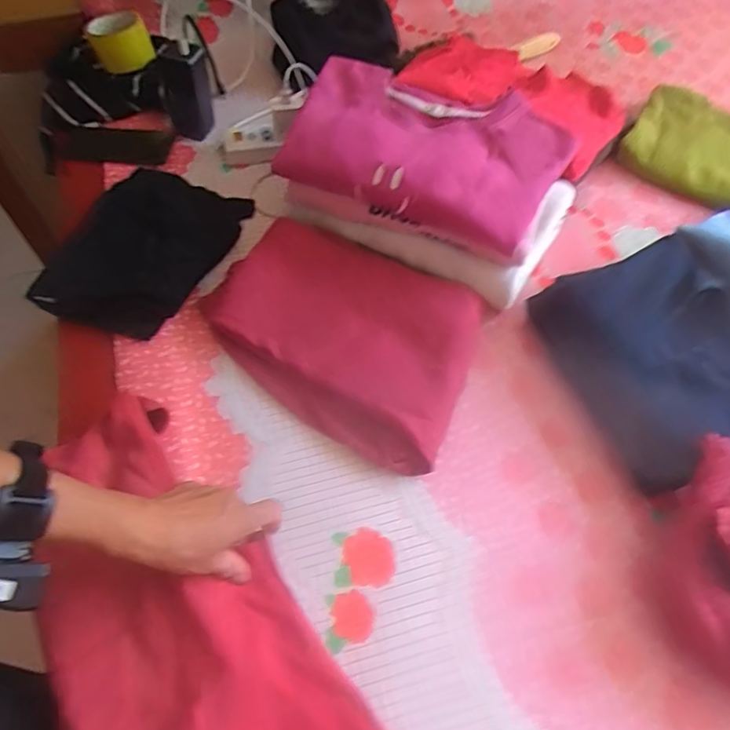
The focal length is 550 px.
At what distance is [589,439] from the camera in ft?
2.061

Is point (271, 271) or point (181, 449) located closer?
point (181, 449)

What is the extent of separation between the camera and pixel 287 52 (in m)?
0.788

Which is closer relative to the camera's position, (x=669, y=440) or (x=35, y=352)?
(x=669, y=440)

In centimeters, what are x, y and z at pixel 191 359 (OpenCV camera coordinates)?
(-21.1, -0.6, 66.6)

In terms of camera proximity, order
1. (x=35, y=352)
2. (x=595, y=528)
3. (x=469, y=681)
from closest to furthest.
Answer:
(x=469, y=681)
(x=595, y=528)
(x=35, y=352)

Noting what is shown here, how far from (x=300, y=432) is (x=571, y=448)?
1.013 ft

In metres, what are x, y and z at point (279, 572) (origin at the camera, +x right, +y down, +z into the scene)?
(-0.086, 0.208, 0.548)

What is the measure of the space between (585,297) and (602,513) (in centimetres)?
26.7

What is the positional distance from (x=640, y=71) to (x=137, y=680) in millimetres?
1196

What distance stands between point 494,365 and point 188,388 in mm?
371

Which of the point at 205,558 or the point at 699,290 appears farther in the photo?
the point at 699,290

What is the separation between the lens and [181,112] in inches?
33.25

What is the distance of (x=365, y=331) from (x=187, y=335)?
0.223 m

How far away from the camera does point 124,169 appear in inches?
31.54

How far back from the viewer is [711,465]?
533 millimetres

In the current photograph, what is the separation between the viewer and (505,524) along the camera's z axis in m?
0.577

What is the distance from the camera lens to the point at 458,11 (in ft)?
3.584

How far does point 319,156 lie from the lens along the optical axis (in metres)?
0.689

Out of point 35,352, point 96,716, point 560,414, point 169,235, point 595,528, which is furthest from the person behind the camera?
point 35,352

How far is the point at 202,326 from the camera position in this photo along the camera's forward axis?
0.689 m

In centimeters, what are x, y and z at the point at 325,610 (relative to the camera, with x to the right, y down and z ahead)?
(-3.9, 23.9, 53.3)

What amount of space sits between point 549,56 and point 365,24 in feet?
1.305
